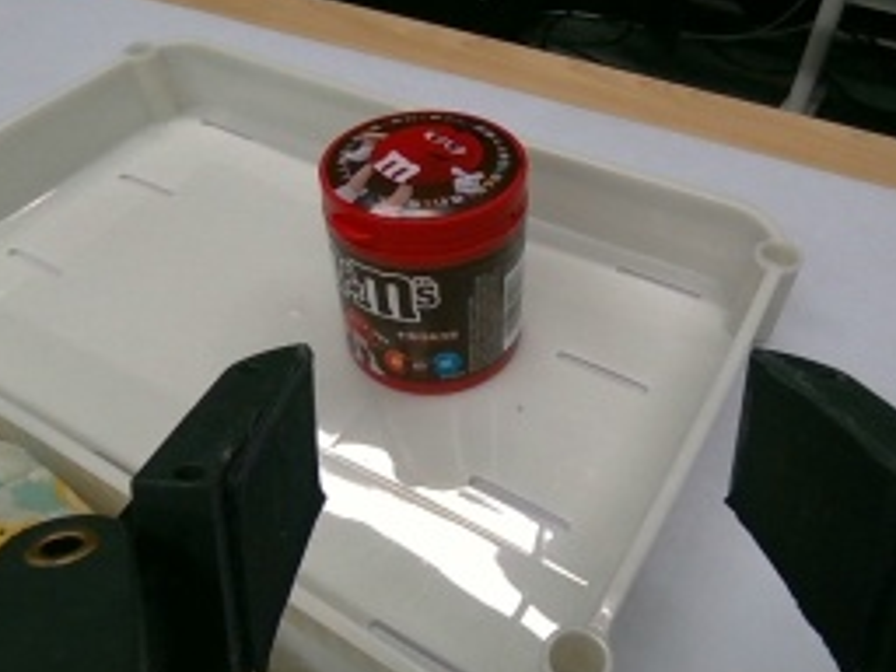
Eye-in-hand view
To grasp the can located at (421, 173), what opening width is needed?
Approx. 2.3 inches

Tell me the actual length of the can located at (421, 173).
Approx. 3.5 inches

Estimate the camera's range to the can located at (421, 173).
Approx. 8.8 inches

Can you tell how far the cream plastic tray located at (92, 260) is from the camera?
Approx. 12.5 inches

